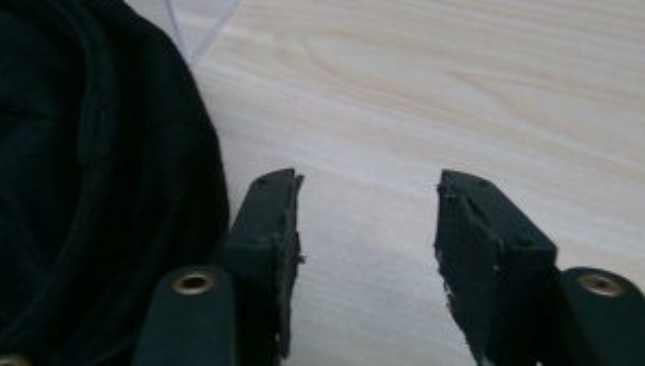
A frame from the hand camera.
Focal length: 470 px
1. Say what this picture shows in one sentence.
Two dark gripper jaws are held open above a pale wood-grain surface, with a dark fabric item on the left.
2. In three-dimensional space, how far apart are the spot at pixel x=152, y=120 and the point seen at x=9, y=167, in cm?
3.8 centimetres
3. Tell me the distance from the camera to the spot at pixel x=87, y=24. (Unit: cm)
13.6 centimetres
4. Distance of the point seen at x=9, y=167 from the lens, in cm?
11.9 centimetres
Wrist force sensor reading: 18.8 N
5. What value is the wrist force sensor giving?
18.8 N
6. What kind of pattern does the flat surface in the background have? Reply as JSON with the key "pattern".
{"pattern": "wood grain"}
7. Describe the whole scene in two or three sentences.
A pair of dark gripper jaws with worn inner faces reaches in from the bottom of the view, with nothing held between them. Dark folded fabric fills much of the left side, and the edge of something clear shows near the top. Everything is set against a light surface with a wood-grain look.
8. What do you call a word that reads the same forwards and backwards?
It is called a palindrome.
